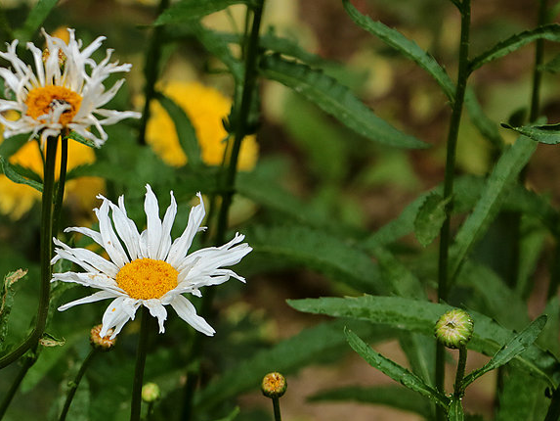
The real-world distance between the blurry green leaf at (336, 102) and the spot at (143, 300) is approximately 0.217 metres.
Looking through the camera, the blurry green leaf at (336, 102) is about 0.802 metres away.
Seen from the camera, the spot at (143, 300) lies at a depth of 0.634 metres.
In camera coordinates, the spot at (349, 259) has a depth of 0.844 metres.
